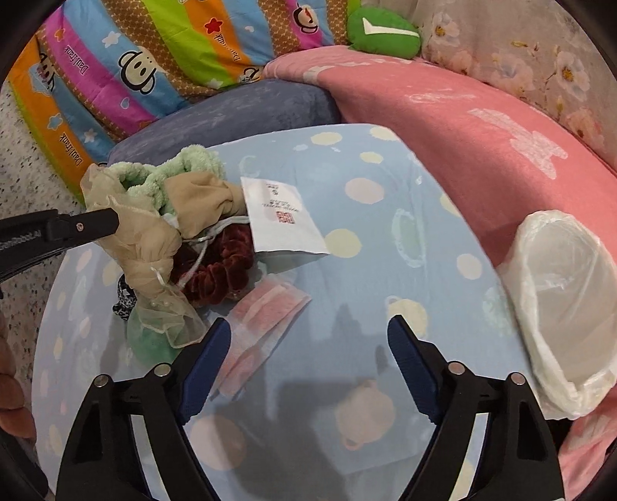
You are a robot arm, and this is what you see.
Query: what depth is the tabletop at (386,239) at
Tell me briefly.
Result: Estimated at 22.0 centimetres.
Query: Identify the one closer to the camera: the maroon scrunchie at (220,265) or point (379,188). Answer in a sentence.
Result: The maroon scrunchie at (220,265) is closer to the camera.
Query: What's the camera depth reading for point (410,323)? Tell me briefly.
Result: About 17.1 centimetres.
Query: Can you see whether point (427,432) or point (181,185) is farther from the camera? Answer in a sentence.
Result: The farther one is point (181,185).
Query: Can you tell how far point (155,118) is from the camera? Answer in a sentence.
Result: It's 64.3 centimetres away.
